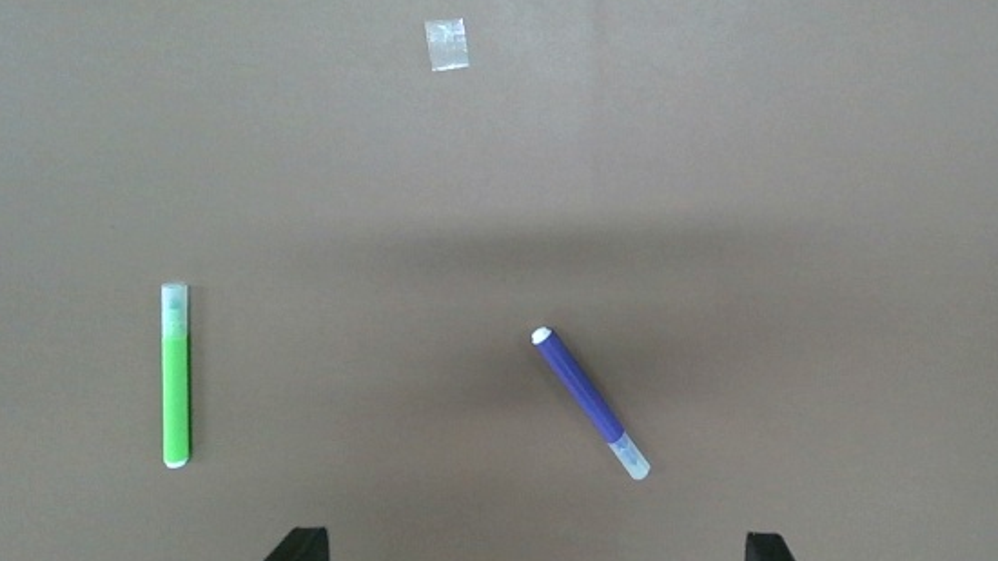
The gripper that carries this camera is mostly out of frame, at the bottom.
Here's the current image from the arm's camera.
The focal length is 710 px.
end effector approach distance the green pen seen at <175, 376>: 12.4 inches.
the green pen seen at <175, 376> L-R distance from jaws: 10.7 inches to the left.
